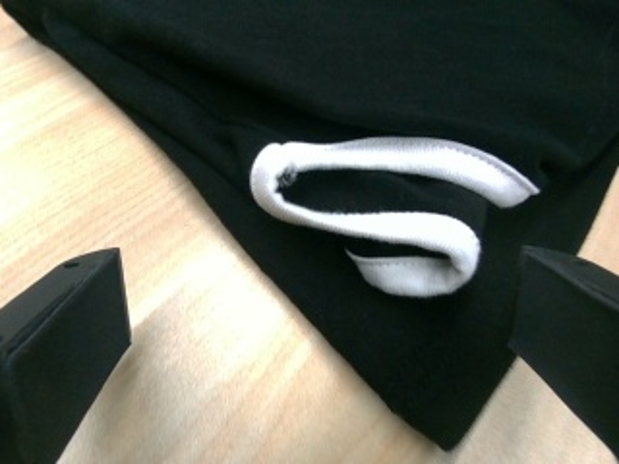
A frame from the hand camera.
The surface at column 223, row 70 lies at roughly 133 mm from the camera.
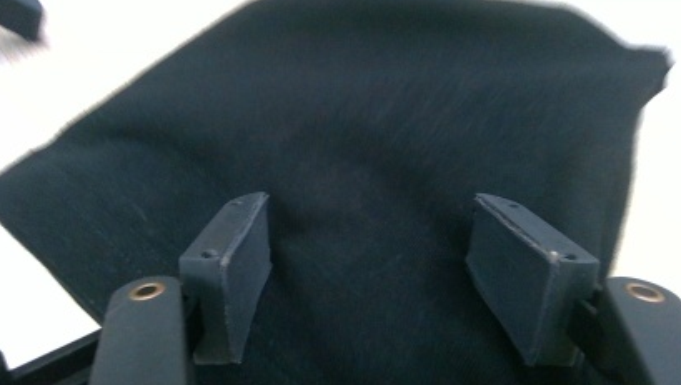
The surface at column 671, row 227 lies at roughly 144 mm from the camera.
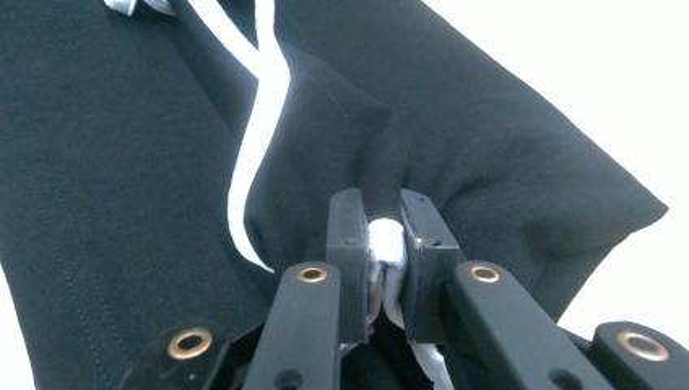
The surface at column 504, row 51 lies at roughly 215 mm from the camera.
